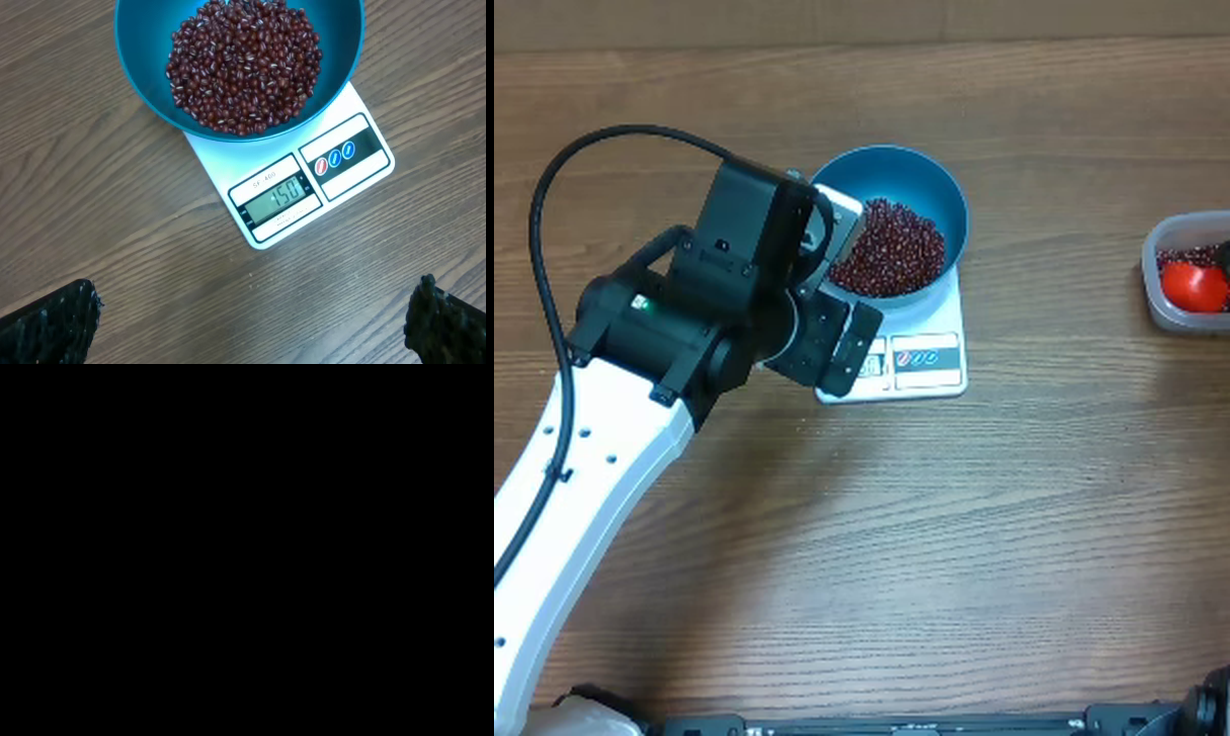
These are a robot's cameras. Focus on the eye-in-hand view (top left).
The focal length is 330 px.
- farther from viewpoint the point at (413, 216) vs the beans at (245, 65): the point at (413, 216)
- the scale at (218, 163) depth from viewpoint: 29.1 centimetres
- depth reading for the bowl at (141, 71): 23.9 centimetres
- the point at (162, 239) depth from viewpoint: 31.1 centimetres
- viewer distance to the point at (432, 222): 29.9 centimetres
